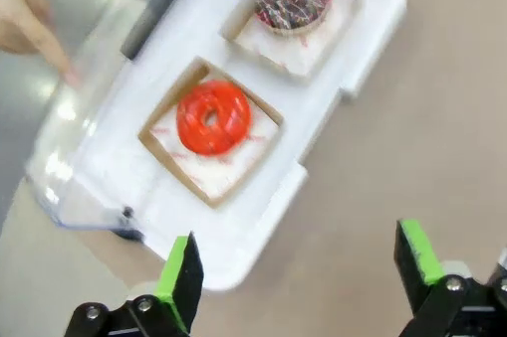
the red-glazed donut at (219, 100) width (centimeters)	9
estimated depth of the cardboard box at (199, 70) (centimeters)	43
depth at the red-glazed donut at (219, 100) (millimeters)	402
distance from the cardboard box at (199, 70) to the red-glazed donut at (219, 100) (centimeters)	6
